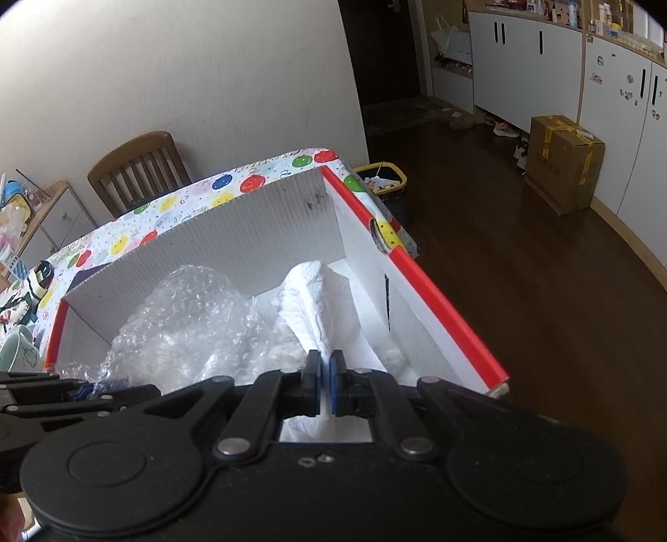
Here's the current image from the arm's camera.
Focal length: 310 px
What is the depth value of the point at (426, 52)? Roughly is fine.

It's 80 inches away.

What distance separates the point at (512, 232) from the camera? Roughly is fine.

48 inches from the camera.

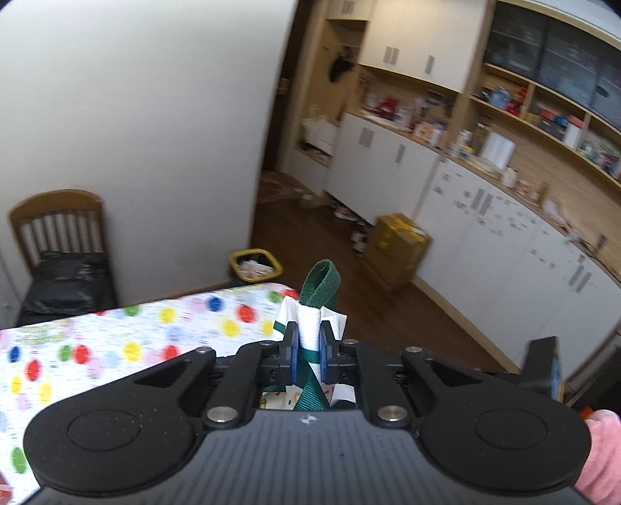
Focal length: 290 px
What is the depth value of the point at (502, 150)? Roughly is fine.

It's 60 inches away.

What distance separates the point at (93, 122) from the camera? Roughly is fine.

28 inches from the camera.

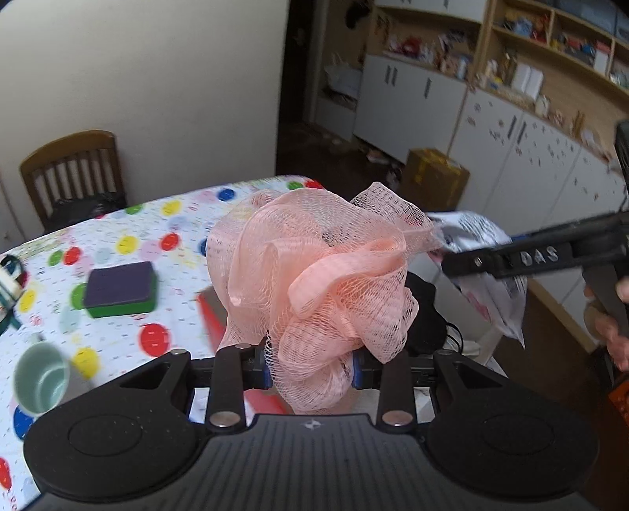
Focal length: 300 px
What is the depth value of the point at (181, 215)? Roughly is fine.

It's 18 inches away.

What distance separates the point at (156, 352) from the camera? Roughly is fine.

11 inches from the camera.

